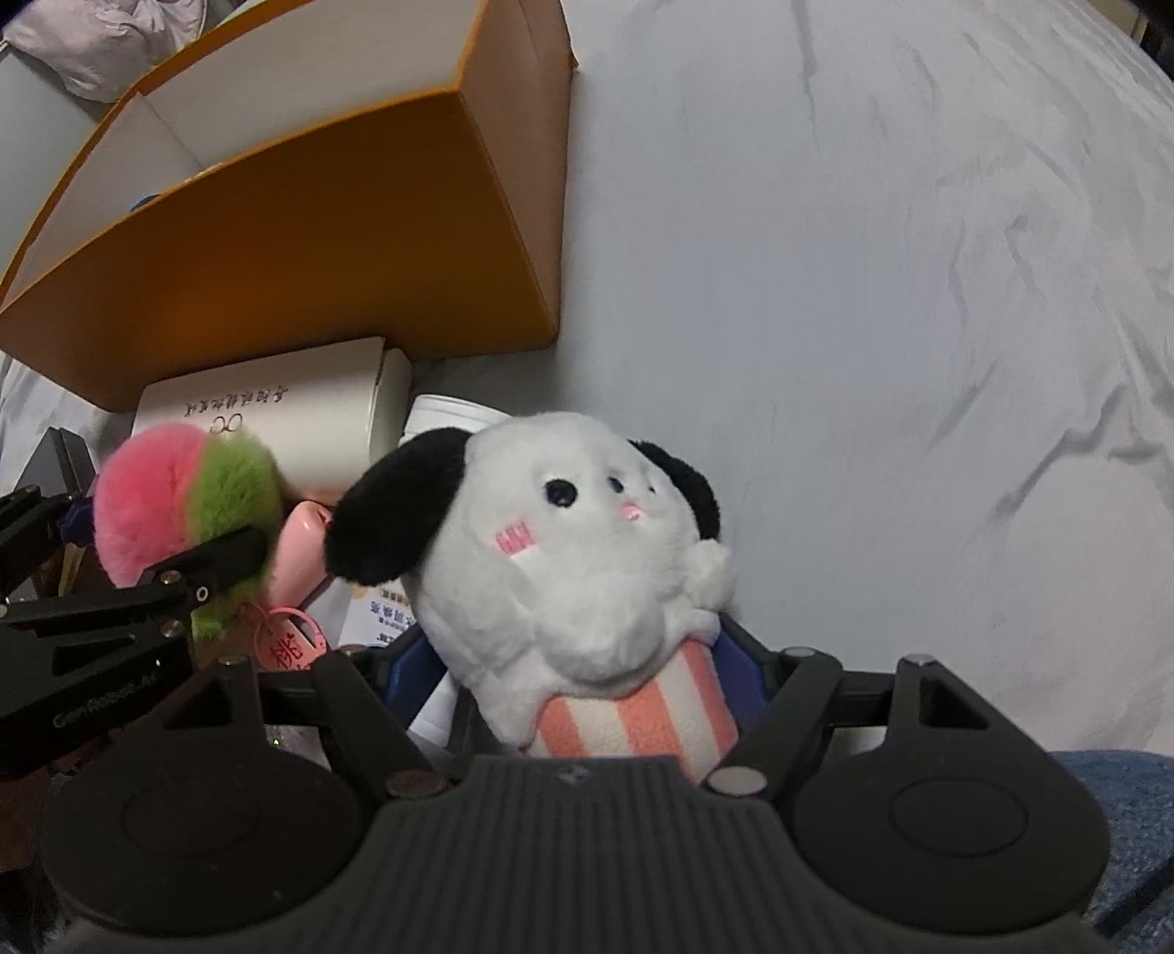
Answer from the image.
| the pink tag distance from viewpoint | 18.0 cm. |
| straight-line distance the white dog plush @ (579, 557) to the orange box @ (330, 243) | 11.7 cm. |
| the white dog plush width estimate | 6.7 cm. |
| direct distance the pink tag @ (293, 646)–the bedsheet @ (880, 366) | 24.0 cm. |
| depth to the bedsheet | 17.4 cm. |
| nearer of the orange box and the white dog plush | The white dog plush. |
